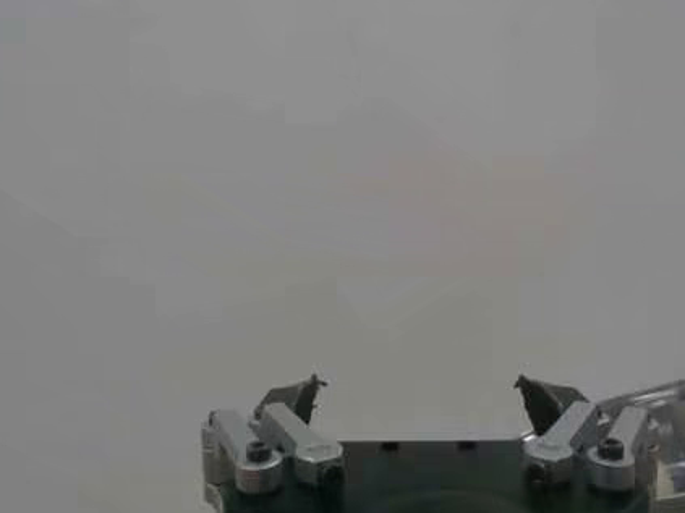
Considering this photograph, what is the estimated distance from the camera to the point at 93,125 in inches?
26.14

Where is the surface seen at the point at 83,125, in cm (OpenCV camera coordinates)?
(-30.6, -15.5, 66.3)

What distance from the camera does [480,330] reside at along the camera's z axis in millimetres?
676

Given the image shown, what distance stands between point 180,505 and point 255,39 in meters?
0.574

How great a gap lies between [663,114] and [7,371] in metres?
0.921

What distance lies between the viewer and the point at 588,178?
2.340 ft

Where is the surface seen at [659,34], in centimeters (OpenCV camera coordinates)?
(46.6, -32.6, 74.2)

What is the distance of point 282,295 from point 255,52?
0.306m

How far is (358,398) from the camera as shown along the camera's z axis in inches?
26.04

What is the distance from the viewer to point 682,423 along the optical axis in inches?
17.24

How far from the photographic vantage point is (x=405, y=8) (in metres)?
0.704

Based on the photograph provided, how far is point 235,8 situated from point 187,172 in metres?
0.215

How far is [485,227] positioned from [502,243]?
0.032m

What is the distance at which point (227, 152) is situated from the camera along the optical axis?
0.675 m

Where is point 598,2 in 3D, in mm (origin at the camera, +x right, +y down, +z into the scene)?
(368, -365, 735)

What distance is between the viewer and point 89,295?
0.656 meters

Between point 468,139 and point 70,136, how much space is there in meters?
0.491

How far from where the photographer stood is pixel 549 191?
0.706m
